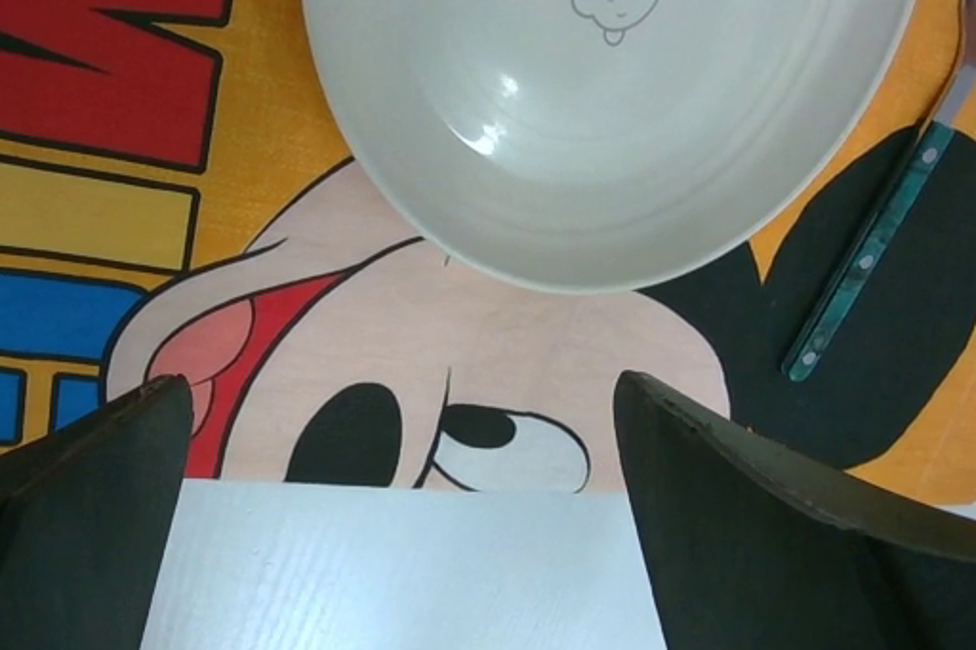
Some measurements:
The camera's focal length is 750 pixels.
Seen from the camera, the spoon @ (933, 138) lies at a depth of 28 cm.
The left-right offset of the spoon @ (933, 138) with respect to the end effector is 21 cm to the right.
The plate @ (595, 52) lies to the gripper's right.
The forward distance from the fingertips along the gripper's axis to the plate @ (595, 52) is 13 cm.
